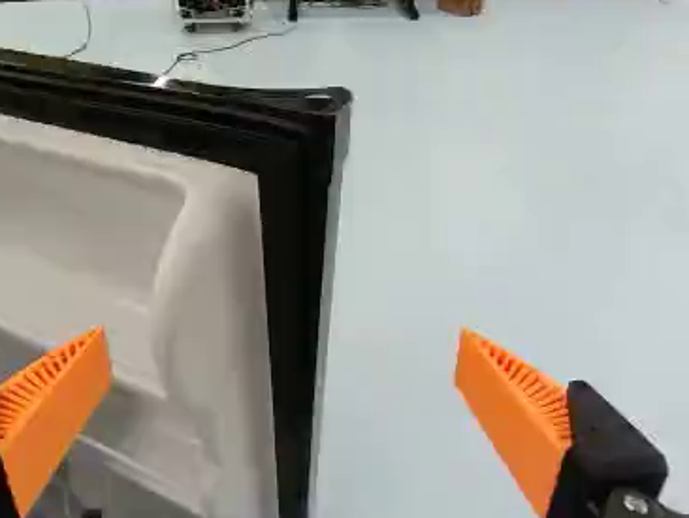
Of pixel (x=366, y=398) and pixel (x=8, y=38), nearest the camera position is pixel (x=366, y=398).
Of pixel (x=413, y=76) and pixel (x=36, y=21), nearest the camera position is pixel (x=413, y=76).
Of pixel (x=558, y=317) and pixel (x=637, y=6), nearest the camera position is pixel (x=558, y=317).
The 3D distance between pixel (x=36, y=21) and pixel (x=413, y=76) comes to 289 centimetres.
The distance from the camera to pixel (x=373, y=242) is 145 centimetres.
